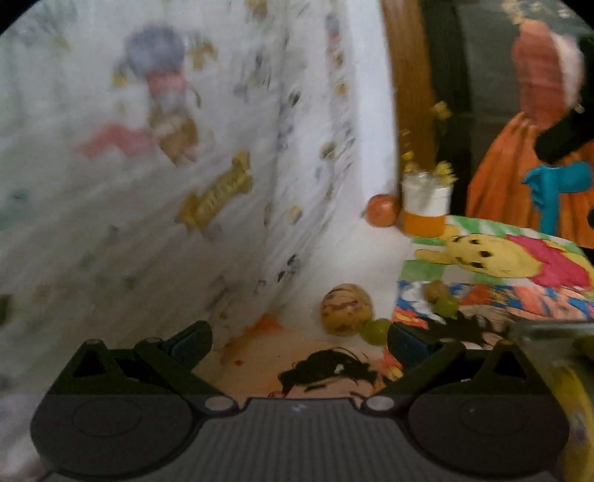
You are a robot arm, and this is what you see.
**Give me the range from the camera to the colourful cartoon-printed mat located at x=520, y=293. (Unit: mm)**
261

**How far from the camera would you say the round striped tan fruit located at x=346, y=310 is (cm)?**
24.7

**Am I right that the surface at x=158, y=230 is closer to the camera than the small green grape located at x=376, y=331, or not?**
yes

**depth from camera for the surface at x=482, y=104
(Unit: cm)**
51.9

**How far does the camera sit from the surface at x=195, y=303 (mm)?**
166

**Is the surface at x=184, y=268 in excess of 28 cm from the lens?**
no

